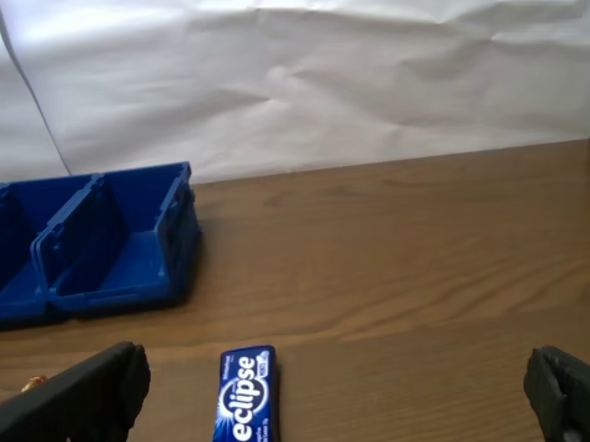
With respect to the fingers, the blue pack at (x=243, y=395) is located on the left.
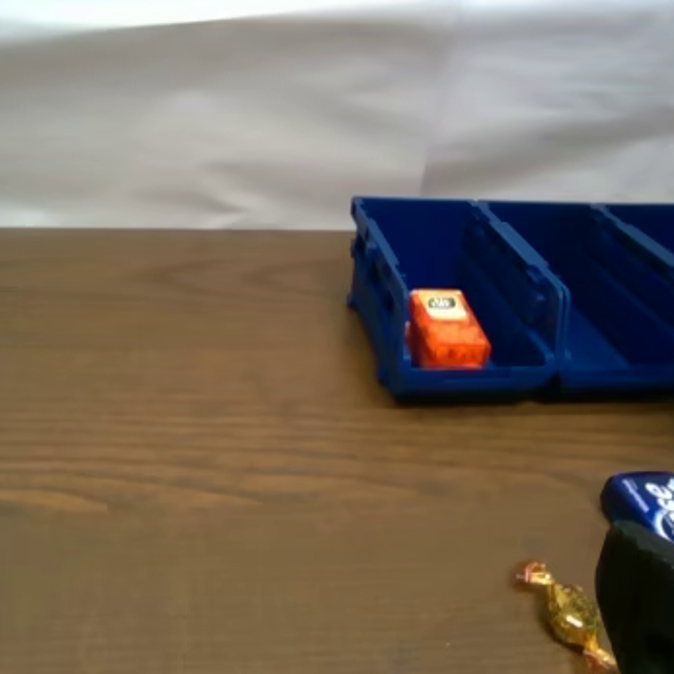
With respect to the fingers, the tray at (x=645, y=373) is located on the right.
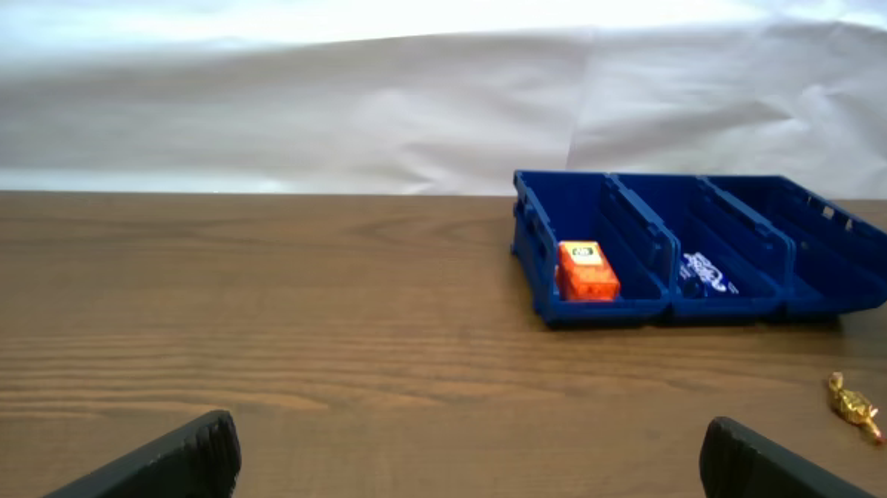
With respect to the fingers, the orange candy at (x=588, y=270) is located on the right.
